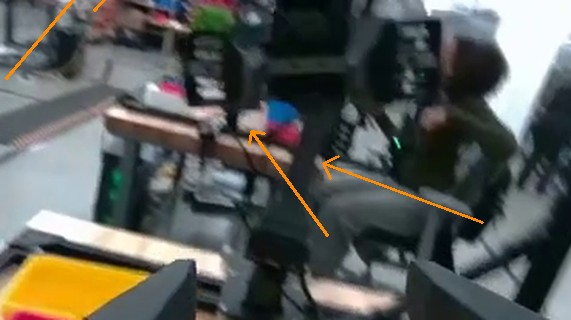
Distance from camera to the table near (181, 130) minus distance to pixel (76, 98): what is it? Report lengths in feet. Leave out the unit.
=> -10.8
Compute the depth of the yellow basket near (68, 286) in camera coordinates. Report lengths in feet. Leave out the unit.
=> 2.0
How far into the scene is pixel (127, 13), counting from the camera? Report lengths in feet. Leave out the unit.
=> 16.8
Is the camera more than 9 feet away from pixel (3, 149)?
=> Yes
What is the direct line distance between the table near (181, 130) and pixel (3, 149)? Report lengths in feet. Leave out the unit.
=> 7.9
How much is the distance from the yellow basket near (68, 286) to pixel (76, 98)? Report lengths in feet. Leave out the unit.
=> 16.0
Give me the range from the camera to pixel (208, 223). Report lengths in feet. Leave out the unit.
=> 9.3
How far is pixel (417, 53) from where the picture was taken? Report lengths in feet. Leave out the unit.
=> 1.3
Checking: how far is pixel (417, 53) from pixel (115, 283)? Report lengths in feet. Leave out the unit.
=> 1.5
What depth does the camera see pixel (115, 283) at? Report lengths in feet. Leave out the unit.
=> 2.0
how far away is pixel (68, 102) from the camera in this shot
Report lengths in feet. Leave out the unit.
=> 15.9
